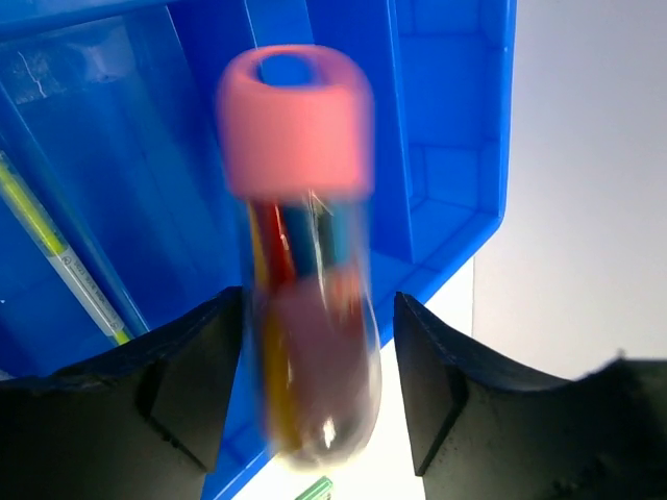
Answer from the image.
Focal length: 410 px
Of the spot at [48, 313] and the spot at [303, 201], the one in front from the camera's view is the spot at [303, 201].
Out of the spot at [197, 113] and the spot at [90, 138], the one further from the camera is the spot at [197, 113].
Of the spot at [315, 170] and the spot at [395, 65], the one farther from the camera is the spot at [395, 65].
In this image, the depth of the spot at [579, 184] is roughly 376 mm.
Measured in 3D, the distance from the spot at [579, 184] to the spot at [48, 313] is 415 mm.
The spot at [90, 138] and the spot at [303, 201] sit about 114 mm from each other.
